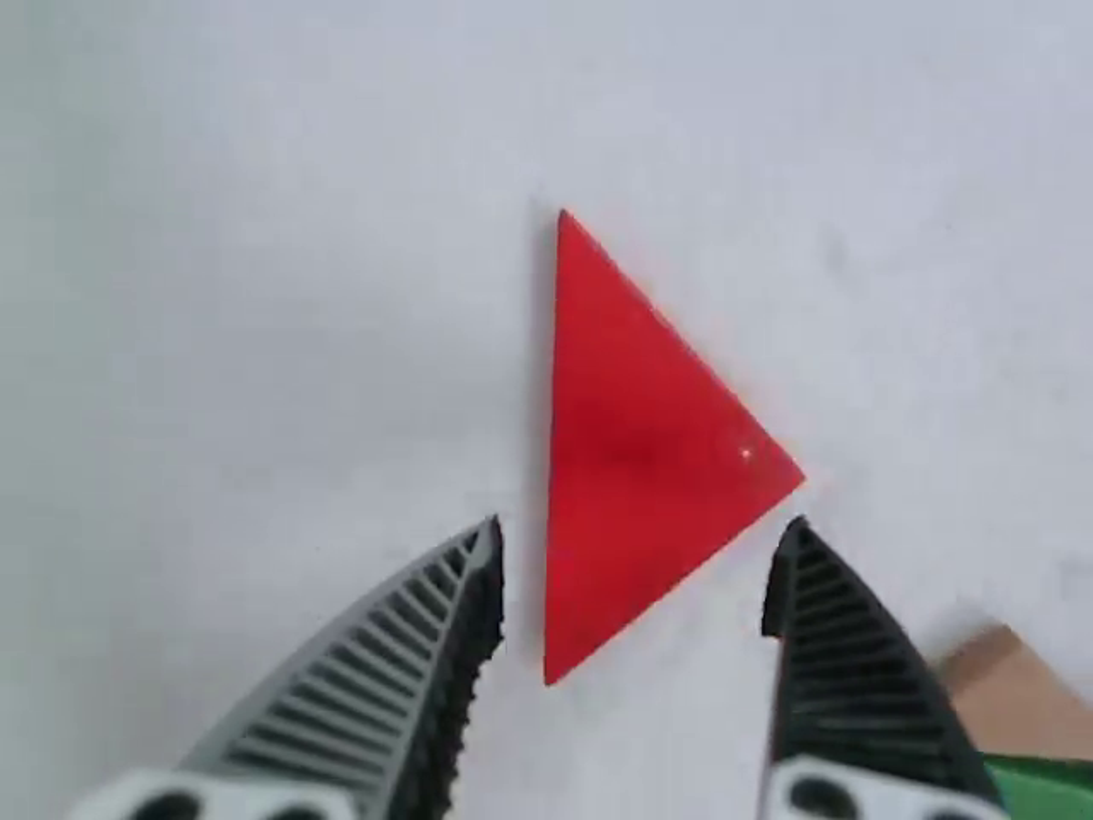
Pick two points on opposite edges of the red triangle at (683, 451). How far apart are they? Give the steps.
Real span ≈ 4.8 cm
Endpoints: (552, 447), (786, 455)
Apparent span = √((786 − 552)² + (455 − 447)²) = 234 px
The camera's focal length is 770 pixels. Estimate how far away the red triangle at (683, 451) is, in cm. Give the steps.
Distance = focal length × real span ÷ apparent span = 770 × 4.8 ÷ 234 = 15.8 cm
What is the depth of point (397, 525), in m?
0.171
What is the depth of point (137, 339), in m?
0.163
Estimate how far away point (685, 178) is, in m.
0.152
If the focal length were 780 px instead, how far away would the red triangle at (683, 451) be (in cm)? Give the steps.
Distance = focal length × real span ÷ apparent span = 780 × 4.8 ÷ 234 = 16.0 cm
